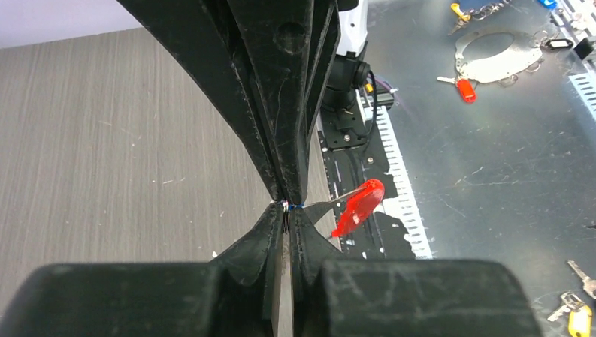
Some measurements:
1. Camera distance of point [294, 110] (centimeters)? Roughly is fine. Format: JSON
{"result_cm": 10}
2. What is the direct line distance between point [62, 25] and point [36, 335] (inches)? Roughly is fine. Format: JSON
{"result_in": 35}
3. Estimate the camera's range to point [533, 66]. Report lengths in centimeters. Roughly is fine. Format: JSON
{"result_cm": 61}
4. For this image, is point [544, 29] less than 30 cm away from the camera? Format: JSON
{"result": false}
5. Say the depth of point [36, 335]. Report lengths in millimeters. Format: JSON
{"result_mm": 29}
